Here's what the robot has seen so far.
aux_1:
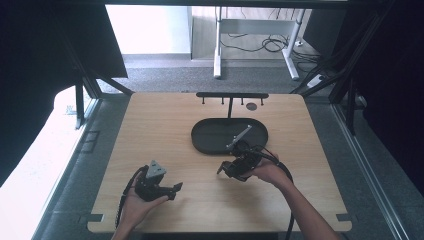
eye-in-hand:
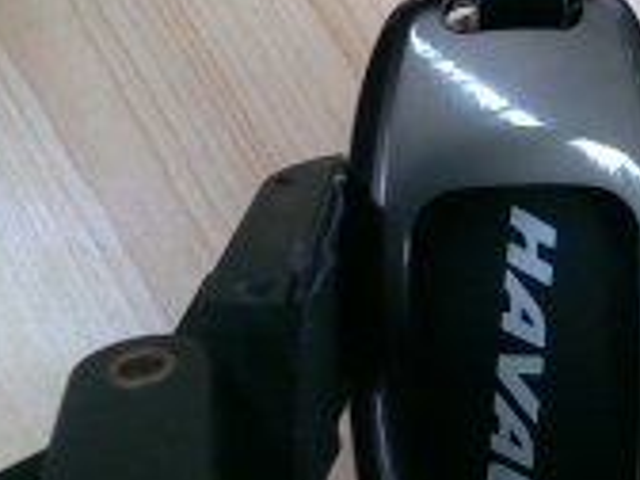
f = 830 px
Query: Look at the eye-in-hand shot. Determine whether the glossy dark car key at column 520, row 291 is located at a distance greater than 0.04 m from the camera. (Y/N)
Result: Y.
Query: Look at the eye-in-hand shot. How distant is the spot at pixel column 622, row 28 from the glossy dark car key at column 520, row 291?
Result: 0.028 m.
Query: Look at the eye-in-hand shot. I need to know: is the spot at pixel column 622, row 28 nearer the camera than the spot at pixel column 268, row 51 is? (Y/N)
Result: Y.
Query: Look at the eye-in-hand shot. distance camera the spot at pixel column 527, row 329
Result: 0.080 m.
